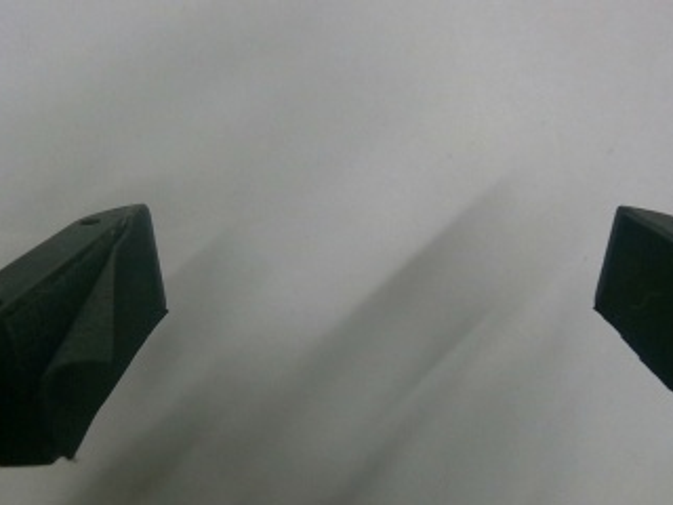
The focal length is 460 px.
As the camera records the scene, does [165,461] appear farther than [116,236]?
Yes

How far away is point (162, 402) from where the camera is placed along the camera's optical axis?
10.6 cm

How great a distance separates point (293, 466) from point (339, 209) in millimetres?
64

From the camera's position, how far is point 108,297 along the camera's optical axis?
73 mm

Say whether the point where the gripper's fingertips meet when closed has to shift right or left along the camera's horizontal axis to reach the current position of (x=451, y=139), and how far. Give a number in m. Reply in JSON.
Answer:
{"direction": "right", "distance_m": 0.021}

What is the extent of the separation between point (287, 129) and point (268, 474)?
84 millimetres

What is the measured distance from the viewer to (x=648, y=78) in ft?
0.457

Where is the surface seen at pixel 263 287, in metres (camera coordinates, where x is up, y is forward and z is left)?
(-0.008, 0.112, 0.017)

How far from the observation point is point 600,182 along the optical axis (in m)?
0.133

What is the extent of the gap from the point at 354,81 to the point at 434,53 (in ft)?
0.083

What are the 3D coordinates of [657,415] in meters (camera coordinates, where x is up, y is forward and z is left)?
(-0.048, 0.130, -0.095)

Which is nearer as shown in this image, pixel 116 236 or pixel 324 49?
pixel 116 236

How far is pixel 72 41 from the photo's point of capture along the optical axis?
0.358 feet

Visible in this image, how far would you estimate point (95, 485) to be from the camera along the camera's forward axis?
10.2cm

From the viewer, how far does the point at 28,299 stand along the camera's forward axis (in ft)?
0.192

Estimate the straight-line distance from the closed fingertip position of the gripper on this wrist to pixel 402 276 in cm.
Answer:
1.7

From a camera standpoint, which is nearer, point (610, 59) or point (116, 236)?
point (116, 236)

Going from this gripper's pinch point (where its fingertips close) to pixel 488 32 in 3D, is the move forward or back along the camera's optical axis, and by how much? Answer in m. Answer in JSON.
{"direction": "forward", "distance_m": 0.023}

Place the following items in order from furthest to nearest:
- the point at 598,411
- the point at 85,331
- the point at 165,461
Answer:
the point at 598,411, the point at 165,461, the point at 85,331

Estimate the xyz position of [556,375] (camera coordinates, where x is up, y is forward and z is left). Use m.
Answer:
(-0.035, 0.125, -0.062)

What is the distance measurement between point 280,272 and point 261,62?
0.054m

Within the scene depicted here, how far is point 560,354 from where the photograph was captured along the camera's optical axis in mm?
125

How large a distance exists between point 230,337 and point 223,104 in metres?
0.057

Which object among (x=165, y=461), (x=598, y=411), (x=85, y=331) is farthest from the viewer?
(x=598, y=411)

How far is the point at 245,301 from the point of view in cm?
11.1

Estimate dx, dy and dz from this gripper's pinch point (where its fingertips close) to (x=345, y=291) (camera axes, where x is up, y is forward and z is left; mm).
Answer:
(-14, 8, 8)

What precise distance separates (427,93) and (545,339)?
0.250 feet
